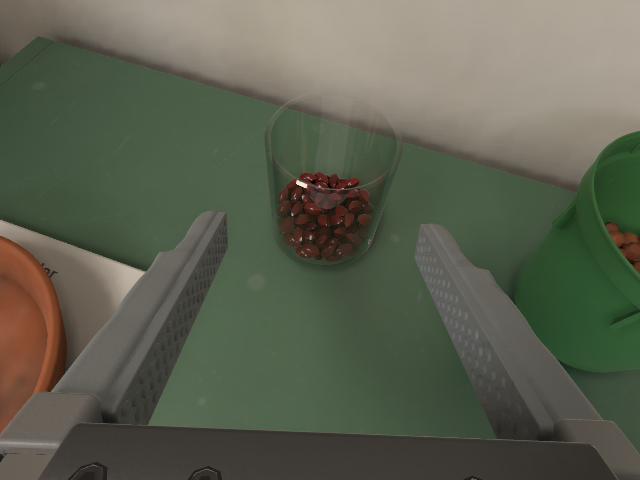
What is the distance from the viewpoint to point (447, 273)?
5.15 inches

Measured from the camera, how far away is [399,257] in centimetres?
26.2

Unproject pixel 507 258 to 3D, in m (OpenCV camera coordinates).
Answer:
(0.127, 0.013, 0.266)

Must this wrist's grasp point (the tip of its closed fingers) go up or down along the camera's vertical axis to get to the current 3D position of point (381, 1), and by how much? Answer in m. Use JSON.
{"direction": "up", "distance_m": 0.147}

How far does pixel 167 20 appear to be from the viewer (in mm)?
310

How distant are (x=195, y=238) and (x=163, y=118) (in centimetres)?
21.6

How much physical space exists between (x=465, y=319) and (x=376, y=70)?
0.741 feet

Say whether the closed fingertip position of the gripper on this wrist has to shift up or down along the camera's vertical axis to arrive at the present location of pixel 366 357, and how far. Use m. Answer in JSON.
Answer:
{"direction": "down", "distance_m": 0.070}

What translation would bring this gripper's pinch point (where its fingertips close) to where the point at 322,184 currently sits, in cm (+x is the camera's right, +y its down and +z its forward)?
(0.0, -3.5, 9.0)

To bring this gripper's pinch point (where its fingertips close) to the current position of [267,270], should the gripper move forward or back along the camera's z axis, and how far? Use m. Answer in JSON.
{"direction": "forward", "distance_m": 0.083}

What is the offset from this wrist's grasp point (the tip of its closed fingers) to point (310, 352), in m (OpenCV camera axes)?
(-0.007, 0.067, 0.059)

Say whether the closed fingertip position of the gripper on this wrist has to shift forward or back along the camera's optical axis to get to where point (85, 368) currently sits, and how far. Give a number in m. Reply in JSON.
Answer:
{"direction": "back", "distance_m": 0.087}

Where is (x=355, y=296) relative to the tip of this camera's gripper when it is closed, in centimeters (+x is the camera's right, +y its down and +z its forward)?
(2.1, 3.7, 7.8)

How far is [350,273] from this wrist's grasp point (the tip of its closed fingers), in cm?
9.1

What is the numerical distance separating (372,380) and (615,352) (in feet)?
0.395

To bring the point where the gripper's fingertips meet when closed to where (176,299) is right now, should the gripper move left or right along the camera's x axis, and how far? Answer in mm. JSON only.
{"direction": "left", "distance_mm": 40}

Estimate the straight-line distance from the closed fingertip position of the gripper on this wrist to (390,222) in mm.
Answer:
118

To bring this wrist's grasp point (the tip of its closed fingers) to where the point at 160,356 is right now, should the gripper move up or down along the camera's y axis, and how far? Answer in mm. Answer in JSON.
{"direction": "down", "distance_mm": 30}

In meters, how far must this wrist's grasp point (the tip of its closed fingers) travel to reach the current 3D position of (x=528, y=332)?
0.089

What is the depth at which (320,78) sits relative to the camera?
307 millimetres
